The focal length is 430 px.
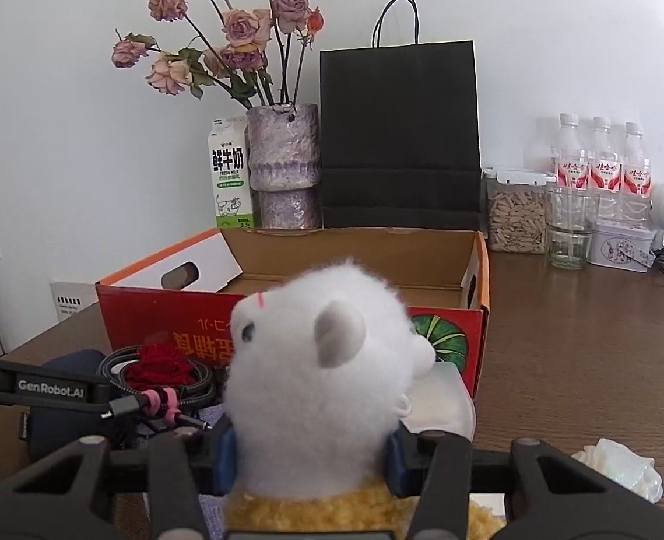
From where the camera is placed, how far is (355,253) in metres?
0.517

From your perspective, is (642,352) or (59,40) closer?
(642,352)

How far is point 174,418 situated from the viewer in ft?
0.841

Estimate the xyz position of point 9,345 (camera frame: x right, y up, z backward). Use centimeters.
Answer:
(-136.0, -28.7, -143.8)

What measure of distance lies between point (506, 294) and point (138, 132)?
885mm

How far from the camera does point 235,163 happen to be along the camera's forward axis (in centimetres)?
77.4

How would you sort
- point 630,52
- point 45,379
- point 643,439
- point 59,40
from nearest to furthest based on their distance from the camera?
point 45,379 < point 643,439 < point 630,52 < point 59,40

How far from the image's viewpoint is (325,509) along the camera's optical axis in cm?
9.5

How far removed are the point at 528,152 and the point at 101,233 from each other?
104.8cm

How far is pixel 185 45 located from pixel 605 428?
985mm

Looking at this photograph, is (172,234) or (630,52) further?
(172,234)

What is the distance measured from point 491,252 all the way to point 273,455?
0.611 metres

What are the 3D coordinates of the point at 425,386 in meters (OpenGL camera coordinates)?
(0.053, -0.064, -0.232)

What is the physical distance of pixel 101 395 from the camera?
0.194 m

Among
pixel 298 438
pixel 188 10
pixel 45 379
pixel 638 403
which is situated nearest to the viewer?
pixel 298 438

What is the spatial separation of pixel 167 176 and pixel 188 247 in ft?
1.738

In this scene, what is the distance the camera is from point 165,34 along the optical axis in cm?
83.5

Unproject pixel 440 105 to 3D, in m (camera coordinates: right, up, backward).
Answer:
(0.165, 0.251, -0.614)

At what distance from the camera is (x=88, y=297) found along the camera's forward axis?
115.8 cm

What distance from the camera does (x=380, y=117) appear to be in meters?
0.657

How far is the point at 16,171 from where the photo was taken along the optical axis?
3.711 feet

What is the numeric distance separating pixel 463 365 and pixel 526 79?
60.2 centimetres

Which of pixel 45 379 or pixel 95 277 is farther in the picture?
pixel 95 277
